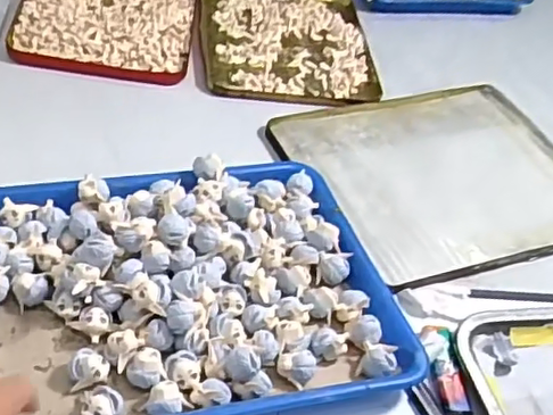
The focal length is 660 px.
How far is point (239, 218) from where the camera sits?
0.547 meters

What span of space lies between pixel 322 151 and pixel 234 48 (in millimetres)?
180

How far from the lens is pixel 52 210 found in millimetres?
517

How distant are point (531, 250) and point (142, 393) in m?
0.361

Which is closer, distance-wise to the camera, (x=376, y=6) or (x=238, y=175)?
(x=238, y=175)

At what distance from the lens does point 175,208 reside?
1.664 feet

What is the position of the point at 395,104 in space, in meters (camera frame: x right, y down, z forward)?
(0.122, -0.106, 0.739)

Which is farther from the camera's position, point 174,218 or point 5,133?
point 5,133

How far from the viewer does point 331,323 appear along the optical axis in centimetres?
52.3

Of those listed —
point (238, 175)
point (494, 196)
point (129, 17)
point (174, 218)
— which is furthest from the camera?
point (129, 17)

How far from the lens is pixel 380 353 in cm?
48.6

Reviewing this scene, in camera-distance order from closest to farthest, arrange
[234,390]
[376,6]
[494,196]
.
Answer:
1. [234,390]
2. [494,196]
3. [376,6]

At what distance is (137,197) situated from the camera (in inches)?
20.51

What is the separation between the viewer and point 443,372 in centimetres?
50.3

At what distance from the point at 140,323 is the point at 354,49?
0.461m

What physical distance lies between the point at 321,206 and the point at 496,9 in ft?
1.437

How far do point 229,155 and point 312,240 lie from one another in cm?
14.2

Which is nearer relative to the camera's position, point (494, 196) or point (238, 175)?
point (238, 175)

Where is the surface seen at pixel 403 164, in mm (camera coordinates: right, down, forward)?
(120, -39, 675)

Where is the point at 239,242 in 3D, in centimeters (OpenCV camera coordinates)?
(-3.0, 2.8, 52.1)

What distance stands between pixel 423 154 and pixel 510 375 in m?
0.251

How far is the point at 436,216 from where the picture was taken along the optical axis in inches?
24.84

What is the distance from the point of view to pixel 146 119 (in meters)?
0.670
